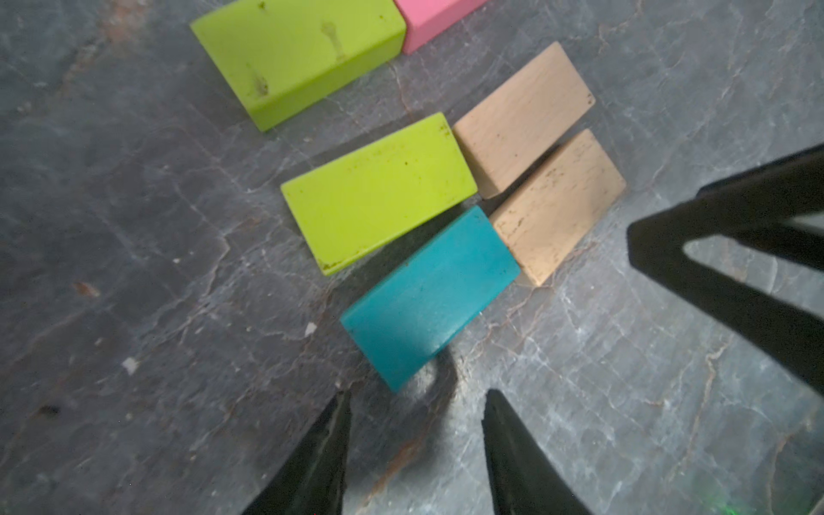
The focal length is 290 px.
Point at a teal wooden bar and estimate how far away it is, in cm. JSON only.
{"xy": [430, 296], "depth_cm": 9.7}
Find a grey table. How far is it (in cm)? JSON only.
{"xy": [133, 223], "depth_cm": 9.0}
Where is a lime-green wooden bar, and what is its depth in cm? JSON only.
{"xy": [379, 191], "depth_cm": 9.5}
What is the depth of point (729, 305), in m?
0.08
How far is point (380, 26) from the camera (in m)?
0.10
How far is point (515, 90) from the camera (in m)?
0.11
